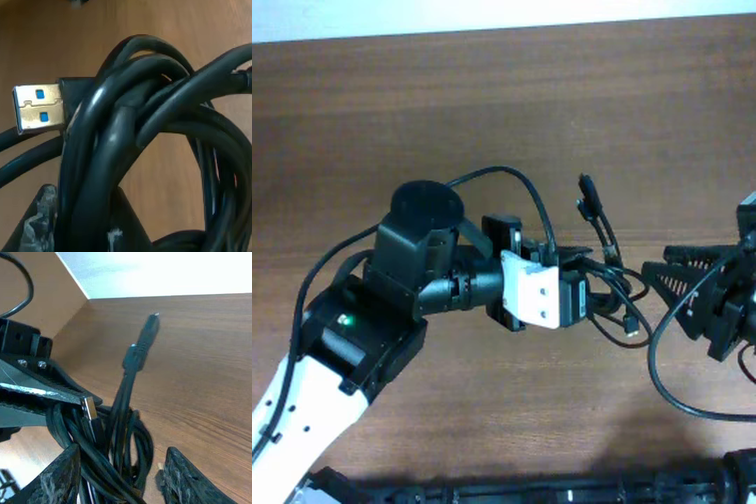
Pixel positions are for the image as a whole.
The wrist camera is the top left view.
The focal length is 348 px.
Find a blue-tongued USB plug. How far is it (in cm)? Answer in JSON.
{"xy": [37, 107], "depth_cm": 10.0}
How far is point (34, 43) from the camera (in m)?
0.754
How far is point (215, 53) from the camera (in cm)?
48.1
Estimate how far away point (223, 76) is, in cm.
10.1
